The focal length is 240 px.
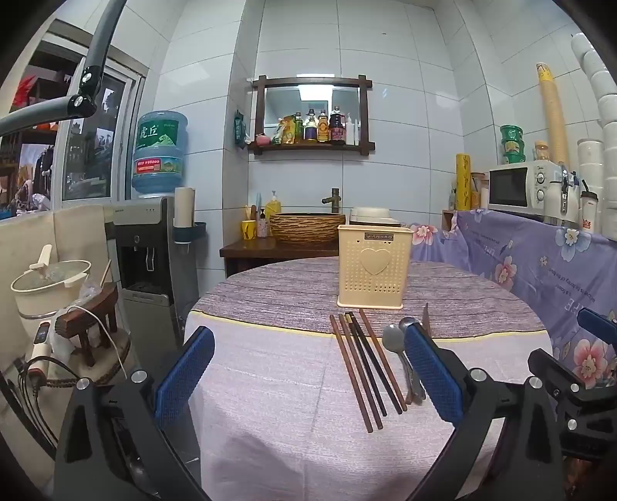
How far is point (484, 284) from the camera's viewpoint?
0.53 meters

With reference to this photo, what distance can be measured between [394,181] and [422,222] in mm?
327

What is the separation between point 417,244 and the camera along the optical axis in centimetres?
98.1

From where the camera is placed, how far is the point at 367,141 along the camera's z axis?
129.6 cm

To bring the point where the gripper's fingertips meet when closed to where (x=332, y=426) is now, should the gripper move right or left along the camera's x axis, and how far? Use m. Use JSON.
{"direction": "right", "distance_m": 0.022}

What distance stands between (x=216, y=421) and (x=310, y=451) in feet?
0.32

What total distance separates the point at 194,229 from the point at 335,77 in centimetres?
127.2

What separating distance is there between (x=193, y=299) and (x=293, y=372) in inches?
39.57

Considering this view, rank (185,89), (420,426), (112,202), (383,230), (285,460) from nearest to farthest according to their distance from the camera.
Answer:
1. (285,460)
2. (420,426)
3. (383,230)
4. (112,202)
5. (185,89)

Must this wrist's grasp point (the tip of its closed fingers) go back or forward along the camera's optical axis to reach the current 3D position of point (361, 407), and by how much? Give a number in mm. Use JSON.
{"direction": "forward", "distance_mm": 77}

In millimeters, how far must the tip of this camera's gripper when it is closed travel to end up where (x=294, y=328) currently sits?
260

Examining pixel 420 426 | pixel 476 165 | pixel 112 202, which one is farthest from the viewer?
pixel 476 165

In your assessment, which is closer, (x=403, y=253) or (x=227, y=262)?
(x=403, y=253)

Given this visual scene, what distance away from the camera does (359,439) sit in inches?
6.56

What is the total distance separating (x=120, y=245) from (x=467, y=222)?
176.4cm

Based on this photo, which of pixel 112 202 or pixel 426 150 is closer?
pixel 112 202

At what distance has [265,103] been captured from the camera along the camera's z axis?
129.0cm

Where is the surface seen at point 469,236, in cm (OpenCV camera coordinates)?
(87.0, -12.2, 106.7)

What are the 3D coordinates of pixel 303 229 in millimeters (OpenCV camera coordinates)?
(-24, -130, 1040)

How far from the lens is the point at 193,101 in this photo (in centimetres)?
93.4

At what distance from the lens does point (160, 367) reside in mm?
66

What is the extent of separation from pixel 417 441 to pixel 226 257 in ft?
3.38

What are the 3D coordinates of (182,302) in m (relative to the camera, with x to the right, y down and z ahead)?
(-0.591, 0.204, 0.978)

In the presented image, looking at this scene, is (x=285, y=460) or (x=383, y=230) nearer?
(x=285, y=460)

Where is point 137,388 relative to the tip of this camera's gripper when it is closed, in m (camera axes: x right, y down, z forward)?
(-0.055, 0.007, -0.078)

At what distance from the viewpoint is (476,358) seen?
0.833 ft

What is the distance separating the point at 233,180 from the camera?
116.8 cm
